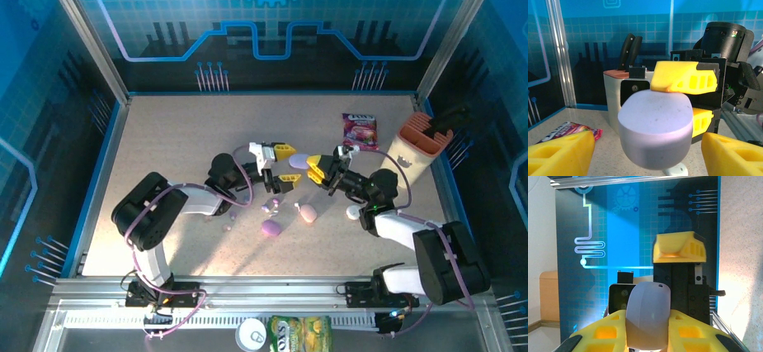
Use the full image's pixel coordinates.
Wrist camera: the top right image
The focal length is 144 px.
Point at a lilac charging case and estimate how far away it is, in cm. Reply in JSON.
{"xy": [654, 128], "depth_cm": 6.2}
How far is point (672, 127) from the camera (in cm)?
6.1
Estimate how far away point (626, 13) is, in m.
0.581
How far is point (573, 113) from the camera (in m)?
0.625
